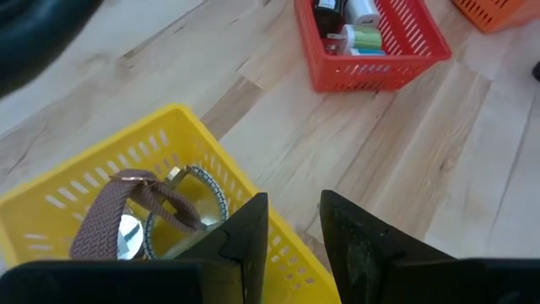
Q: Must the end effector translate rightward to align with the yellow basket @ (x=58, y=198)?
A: no
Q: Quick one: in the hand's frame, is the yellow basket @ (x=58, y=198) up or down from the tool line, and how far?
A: 2.2 cm down
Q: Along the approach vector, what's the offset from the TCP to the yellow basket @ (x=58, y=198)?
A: 4.1 cm
